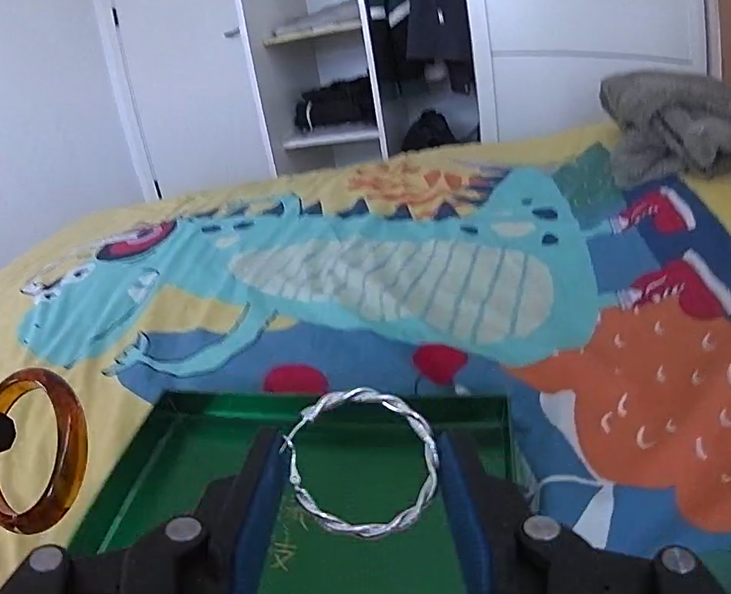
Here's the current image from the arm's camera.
Find the distance between the spot at pixel 546,588 and the camera. I need it in cm. A rough figure will do. 6 centimeters
how far away is the spot at pixel 594,119 from the spot at pixel 546,588
I need it in cm. A rough figure will do. 145 centimeters
Of the spot at pixel 551,313 and the spot at pixel 283,70, is the latter farther from the camera? Yes
which is nearer, the spot at pixel 636,497 or the spot at pixel 8,231 The spot at pixel 636,497
